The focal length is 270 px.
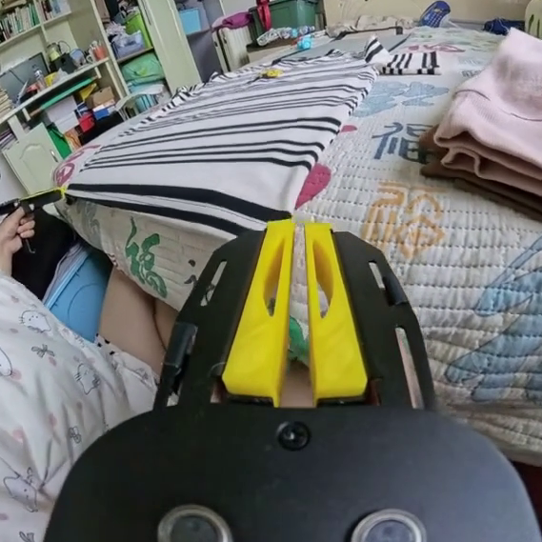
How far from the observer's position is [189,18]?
1.89 metres

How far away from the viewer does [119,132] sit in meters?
0.62

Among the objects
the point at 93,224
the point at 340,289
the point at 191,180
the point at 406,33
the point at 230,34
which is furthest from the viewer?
the point at 230,34

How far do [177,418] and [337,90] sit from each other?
0.41 meters

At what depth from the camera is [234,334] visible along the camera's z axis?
0.08m

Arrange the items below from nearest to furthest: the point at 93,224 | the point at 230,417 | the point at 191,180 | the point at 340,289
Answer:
the point at 230,417 → the point at 340,289 → the point at 191,180 → the point at 93,224

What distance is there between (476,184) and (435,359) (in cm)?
12.5

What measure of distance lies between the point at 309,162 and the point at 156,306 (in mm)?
361

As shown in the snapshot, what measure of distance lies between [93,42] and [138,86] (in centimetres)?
59.4

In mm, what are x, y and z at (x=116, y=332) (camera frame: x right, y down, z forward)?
(-291, 122, 464)

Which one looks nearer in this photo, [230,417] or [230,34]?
[230,417]

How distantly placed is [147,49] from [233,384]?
2.82 meters

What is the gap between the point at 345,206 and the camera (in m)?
0.19

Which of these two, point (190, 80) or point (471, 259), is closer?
point (471, 259)

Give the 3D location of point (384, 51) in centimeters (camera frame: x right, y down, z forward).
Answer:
(25.2, -49.4, 44.5)

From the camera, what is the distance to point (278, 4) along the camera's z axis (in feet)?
4.55

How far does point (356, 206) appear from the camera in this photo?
0.19 metres

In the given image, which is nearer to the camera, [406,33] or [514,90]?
[514,90]

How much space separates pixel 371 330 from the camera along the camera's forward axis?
0.239ft

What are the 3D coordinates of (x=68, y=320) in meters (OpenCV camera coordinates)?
(-0.562, 0.153, 0.634)

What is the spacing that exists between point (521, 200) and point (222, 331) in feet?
0.64

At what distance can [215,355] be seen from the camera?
7.1 cm

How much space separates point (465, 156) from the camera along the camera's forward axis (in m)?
0.15
